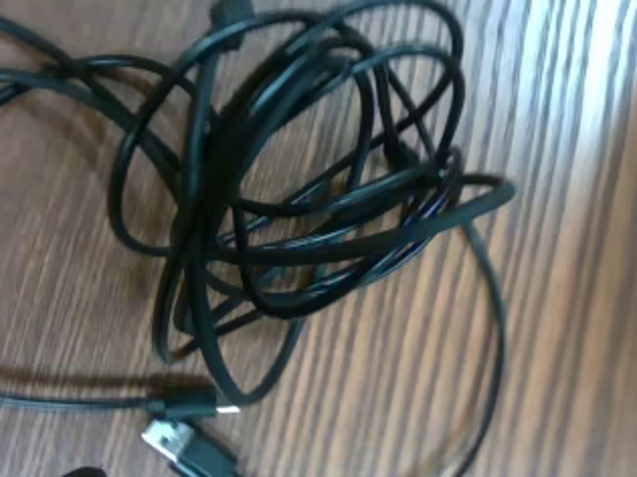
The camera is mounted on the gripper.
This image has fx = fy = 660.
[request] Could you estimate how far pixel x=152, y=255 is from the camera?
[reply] 8.4 in
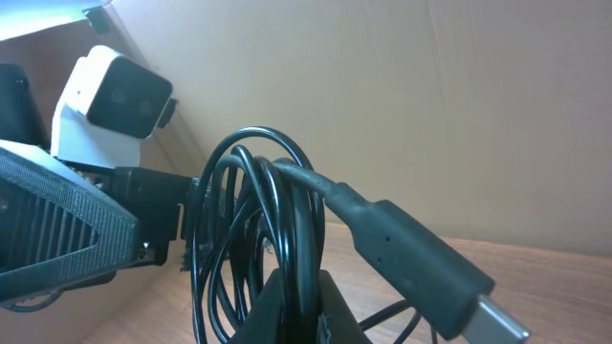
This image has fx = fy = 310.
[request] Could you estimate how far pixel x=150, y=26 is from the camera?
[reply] 33.4 in
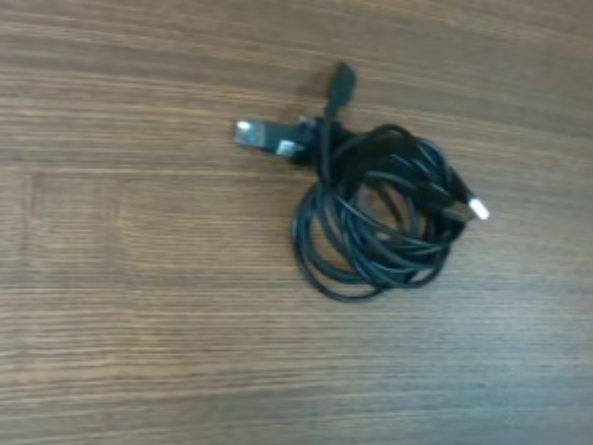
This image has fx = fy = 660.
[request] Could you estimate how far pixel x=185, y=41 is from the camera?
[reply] 13.1 in
